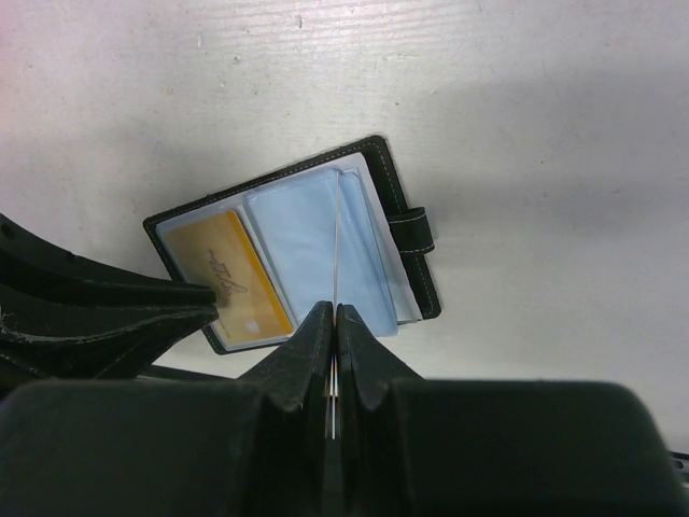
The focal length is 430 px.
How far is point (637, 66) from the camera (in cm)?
17.0
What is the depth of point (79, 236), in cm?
28.4
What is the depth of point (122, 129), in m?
0.24
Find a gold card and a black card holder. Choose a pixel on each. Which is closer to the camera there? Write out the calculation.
Gold card: at (213, 253), depth ≈ 25.1 cm
Black card holder: at (410, 228), depth ≈ 21.0 cm
Depths: 21.0 < 25.1
Closer to the camera: black card holder
